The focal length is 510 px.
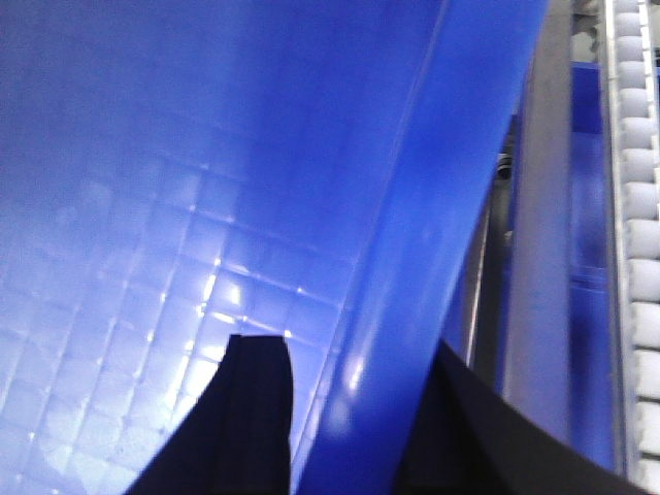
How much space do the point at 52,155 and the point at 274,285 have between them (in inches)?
5.17

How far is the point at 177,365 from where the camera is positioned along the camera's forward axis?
25.3 centimetres

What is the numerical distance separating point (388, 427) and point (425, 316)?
18 millimetres

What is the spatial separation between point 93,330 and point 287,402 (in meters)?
0.200

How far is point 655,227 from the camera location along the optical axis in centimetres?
36.8

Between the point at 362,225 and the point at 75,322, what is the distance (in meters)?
0.150

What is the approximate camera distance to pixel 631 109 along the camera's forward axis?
1.398 ft

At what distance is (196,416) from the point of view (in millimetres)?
82

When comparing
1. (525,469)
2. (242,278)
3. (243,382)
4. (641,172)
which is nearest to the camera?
(525,469)

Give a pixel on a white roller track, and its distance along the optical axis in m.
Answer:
(639, 258), 0.358 m

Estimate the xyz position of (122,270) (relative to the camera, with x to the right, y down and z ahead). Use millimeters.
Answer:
(-103, 20, 256)

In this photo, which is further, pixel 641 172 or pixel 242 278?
pixel 641 172

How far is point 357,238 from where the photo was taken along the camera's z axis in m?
0.253

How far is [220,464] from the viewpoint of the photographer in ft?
0.233

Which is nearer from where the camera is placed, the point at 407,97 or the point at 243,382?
the point at 243,382

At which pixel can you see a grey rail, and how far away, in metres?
(535, 258), 0.328 metres

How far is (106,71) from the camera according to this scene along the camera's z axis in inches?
10.34

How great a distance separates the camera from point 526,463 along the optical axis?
68mm

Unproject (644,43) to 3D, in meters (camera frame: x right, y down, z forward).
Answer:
(0.282, -0.168, 0.460)
